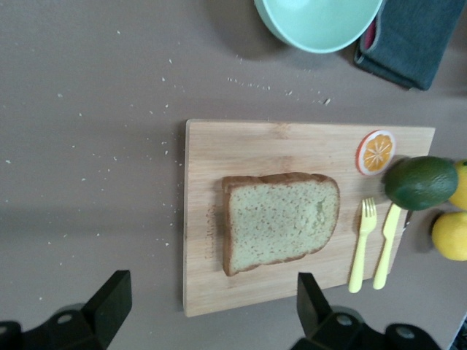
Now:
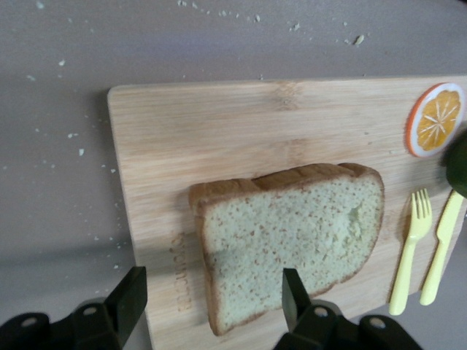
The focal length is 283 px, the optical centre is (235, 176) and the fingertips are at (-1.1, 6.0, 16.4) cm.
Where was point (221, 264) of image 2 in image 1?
[236, 225]
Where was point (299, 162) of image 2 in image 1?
[287, 170]
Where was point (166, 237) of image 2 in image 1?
[205, 206]
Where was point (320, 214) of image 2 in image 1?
[297, 202]
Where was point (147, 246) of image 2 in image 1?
[193, 211]
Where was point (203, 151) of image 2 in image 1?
[232, 158]
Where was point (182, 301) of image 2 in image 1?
[208, 251]
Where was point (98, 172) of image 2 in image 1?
[172, 165]
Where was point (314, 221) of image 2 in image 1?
[294, 206]
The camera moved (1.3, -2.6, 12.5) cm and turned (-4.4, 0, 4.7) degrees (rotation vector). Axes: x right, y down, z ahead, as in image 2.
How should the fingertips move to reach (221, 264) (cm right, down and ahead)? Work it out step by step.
Match in image 1: (236, 225)
Lens distortion: small
With the camera's turn undone = (236, 225) rotated by (4.4, 0, -4.7) degrees = (239, 203)
Disparity in y = 203 - 264 = -61 px
Pixels from centre = 203 - 176 = 27 px
Depth = (focal length * move down - pixels from centre * move ahead) / disparity = (283 * (-2.6) - 27 * 12.5) / (-61) = (-735.8 - 337.5) / (-61) = -1073.3 / (-61) = 17.6 cm
Right of the camera = (x - centre x) * depth / focal length = (221 - 235) * 17.6 / 283 = -0.9 cm
Down from the camera = (y - centre y) * depth / focal length = (264 - 176) * 17.6 / 283 = 5.5 cm
From the fingertips = (right, down, depth) - fingertips = (-0.9, 5.5, 17.6) - (-1.1, 6.0, 16.4) = (0.2, -0.5, 1.2) cm
Would the fingertips close on that exact spot? maybe
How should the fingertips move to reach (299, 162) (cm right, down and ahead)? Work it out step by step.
Match in image 1: (287, 170)
Lens distortion: small
With the camera's turn undone = (287, 170) rotated by (4.4, 0, -4.7) degrees = (286, 144)
Disparity in y = 144 - 162 = -18 px
Pixels from centre = 144 - 176 = -32 px
Depth = (focal length * move down - pixels from centre * move ahead) / disparity = (283 * (-2.6) - (-32) * 12.5) / (-18) = (-735.8 - (-400)) / (-18) = -335.8 / (-18) = 18.7 cm
Right of the camera = (x - centre x) * depth / focal length = (299 - 235) * 18.7 / 283 = 4.2 cm
Down from the camera = (y - centre y) * depth / focal length = (162 - 176) * 18.7 / 283 = -0.9 cm
From the fingertips = (right, down, depth) - fingertips = (4.2, -0.9, 18.7) - (-1.1, 6.0, 16.4) = (5.3, -6.9, 2.3) cm
Would the fingertips close on that exact spot? no
